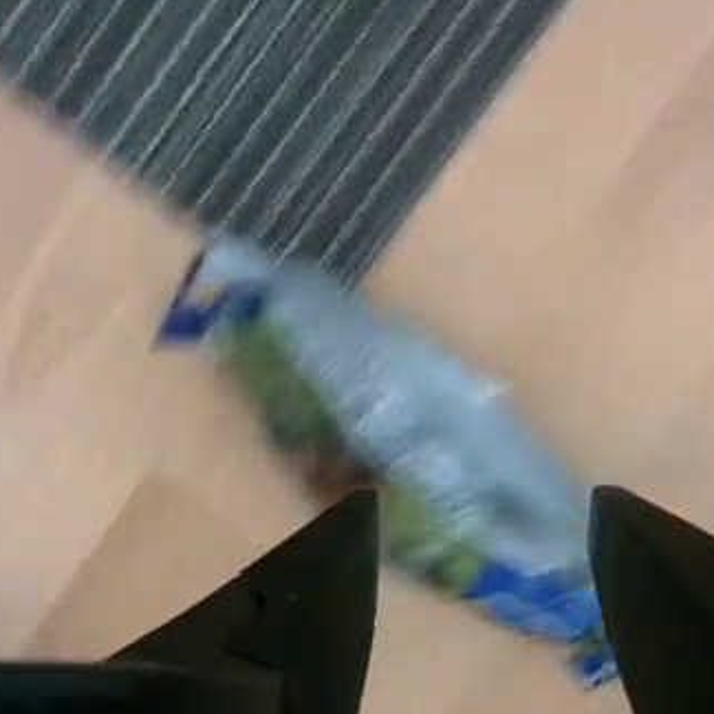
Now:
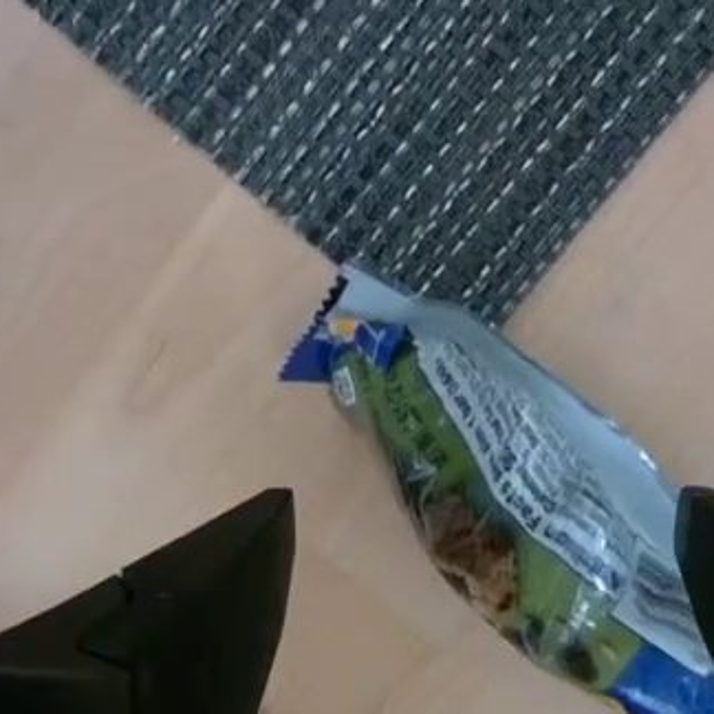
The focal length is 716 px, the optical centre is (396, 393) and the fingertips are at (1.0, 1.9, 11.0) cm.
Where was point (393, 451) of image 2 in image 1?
[263, 403]
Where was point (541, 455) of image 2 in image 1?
[393, 401]
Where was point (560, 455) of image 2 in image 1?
[411, 400]
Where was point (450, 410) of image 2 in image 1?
[312, 366]
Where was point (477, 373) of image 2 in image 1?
[333, 333]
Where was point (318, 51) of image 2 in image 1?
[176, 30]
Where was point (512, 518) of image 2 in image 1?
[372, 456]
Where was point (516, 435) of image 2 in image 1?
[371, 384]
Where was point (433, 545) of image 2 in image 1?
[301, 484]
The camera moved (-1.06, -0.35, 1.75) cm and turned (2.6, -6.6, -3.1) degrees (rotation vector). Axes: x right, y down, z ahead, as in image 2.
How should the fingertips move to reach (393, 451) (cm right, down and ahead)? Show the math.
In image 1: (263, 403)
Lens distortion: small
Corrected for the turn = (263, 403) rotated by (-2.6, 6.6, 3.1) degrees = (346, 430)
Shift in x = 346 - 393 = -47 px
Pixels from centre = 346 - 396 = -50 px
Depth = (focal length * move right - pixels from centre * move ahead) / shift = (716 * (-1.06) - (-50) * 1.75) / (-47) = (-758.96 - (-87.5)) / (-47) = -671.46 / (-47) = 14.3 cm
Right of the camera = (x - centre x) * depth / focal length = (393 - 396) * 14.3 / 716 = -0.1 cm
Down from the camera = (y - centre y) * depth / focal length = (451 - 393) * 14.3 / 716 = 1.2 cm
From the fingertips = (right, down, depth) - fingertips = (-0.1, 1.2, 14.3) - (1.0, 1.9, 11.0) = (-1.1, -0.7, 3.3) cm
Is that point where the fingertips would close? no
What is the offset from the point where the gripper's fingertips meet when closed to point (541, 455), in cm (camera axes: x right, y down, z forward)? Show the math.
In image 1: (393, 401)
Lens distortion: small
Corrected for the turn = (393, 401) rotated by (-2.6, 6.6, 3.1) degrees = (475, 436)
Shift in x = 475 - 541 = -66 px
Pixels from centre = 475 - 396 = 79 px
Depth = (focal length * move right - pixels from centre * move ahead) / shift = (716 * (-1.06) - 79 * 1.75) / (-66) = (-758.96 - 138.25) / (-66) = -897.21 / (-66) = 13.6 cm
Right of the camera = (x - centre x) * depth / focal length = (541 - 396) * 13.6 / 716 = 2.8 cm
Down from the camera = (y - centre y) * depth / focal length = (455 - 393) * 13.6 / 716 = 1.2 cm
From the fingertips = (right, down, depth) - fingertips = (2.8, 1.2, 13.6) - (1.0, 1.9, 11.0) = (1.8, -0.7, 2.6) cm
Is that point where the fingertips would close? no
